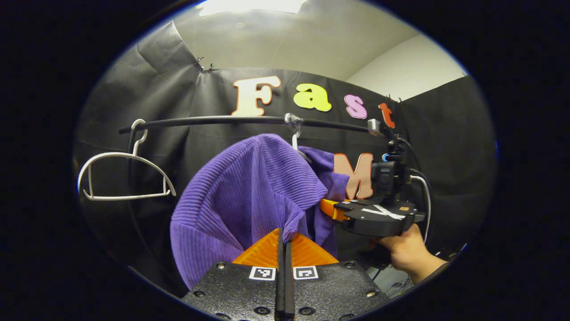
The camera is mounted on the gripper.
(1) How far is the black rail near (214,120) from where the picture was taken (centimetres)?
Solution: 23.8
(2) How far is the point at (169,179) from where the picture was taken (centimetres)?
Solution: 43.9
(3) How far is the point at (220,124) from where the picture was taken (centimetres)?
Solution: 62.4
